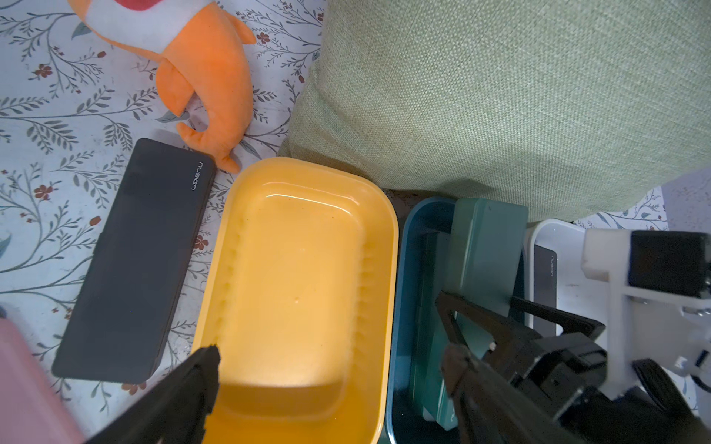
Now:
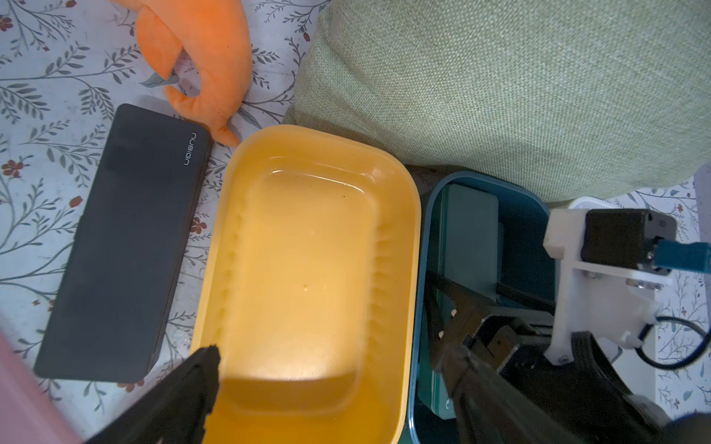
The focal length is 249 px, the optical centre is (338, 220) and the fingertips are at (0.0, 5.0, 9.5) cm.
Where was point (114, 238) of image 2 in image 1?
[128, 253]
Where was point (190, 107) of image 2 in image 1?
[198, 140]
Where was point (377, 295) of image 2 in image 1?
[361, 308]
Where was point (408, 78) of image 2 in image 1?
[381, 120]
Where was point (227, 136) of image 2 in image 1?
[229, 164]
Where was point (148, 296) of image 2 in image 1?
[154, 305]
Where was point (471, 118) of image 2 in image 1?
[436, 153]
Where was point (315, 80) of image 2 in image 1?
[306, 118]
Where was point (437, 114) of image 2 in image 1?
[408, 149]
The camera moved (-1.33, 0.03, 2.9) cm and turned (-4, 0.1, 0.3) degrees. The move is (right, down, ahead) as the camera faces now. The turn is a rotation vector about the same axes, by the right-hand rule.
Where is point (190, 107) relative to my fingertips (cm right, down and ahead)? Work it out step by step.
In image 1: (198, 140)
Lens distortion: small
Corrected for the turn = (198, 140) rotated by (4, -0.1, -0.3) degrees = (193, 121)
Disparity in y = 121 − 107 = 14 px
Pixels from centre = 121 − 220 = -99 px
Depth = (focal length × move down − pixels from centre × move ahead) / disparity = (249 × 0.03 − (-99) × 2.9) / 14 = (7.47 − (-287.1)) / 14 = 294.57 / 14 = 21.0 cm
Right of the camera ≈ -12.4 cm
Down from the camera ≈ -8.9 cm
Offset = (right, down, depth) − fingertips = (-12.4, -8.9, 21.0) − (0.0, 5.0, 9.5) = (-12.4, -13.9, 11.5) cm
If I closed now, would that point be between the fingertips? no
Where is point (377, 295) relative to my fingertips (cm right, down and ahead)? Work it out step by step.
In image 1: (361, 308)
Lens distortion: small, but non-square pixels can throw off triangulation
Estimated depth ≈ 25.2 cm
Right of the camera ≈ 3.9 cm
Down from the camera ≈ 7.2 cm
Offset = (right, down, depth) − fingertips = (3.9, 7.2, 25.2) − (0.0, 5.0, 9.5) = (3.9, 2.2, 15.7) cm
If I closed now, would that point be between the fingertips? no
